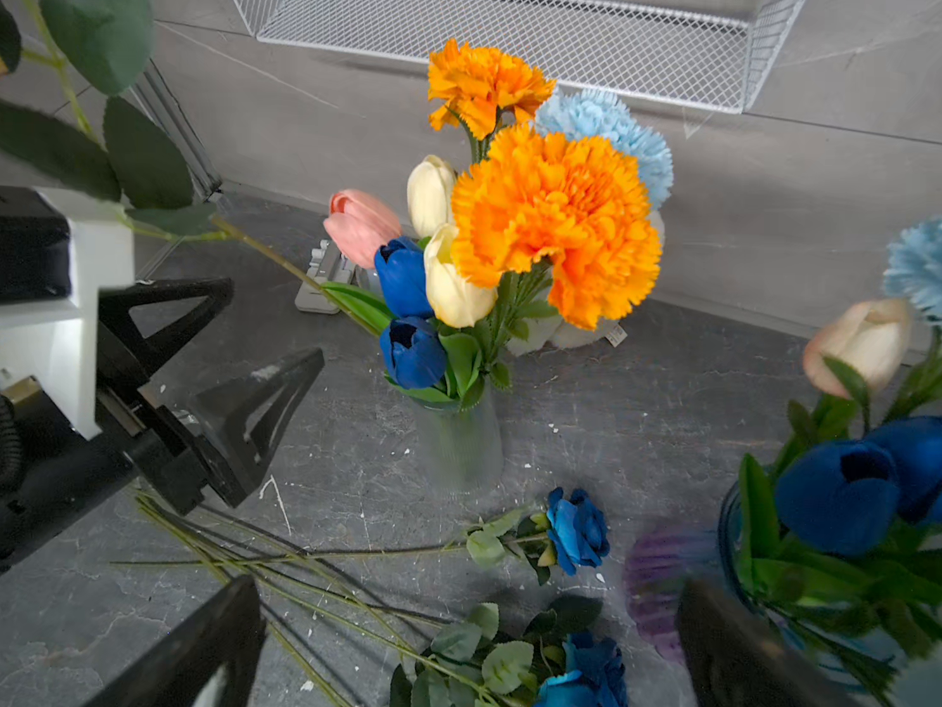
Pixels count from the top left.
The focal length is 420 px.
Please estimate how far the deep blue tulip seen at (836, 491) lies ahead of the gripper tips along its pointing axis. Roughly is fine.
around 2 inches
The deep blue tulip seen at (836, 491) right of the gripper? Answer yes or no.
yes
